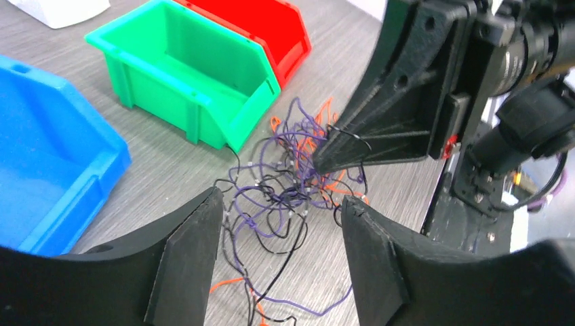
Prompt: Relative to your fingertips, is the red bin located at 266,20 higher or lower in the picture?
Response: higher

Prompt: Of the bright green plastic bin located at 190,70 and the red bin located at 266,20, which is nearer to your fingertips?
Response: the bright green plastic bin

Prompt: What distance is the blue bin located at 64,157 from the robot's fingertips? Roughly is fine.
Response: 258 millimetres

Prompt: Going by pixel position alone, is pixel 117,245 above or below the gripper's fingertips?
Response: below

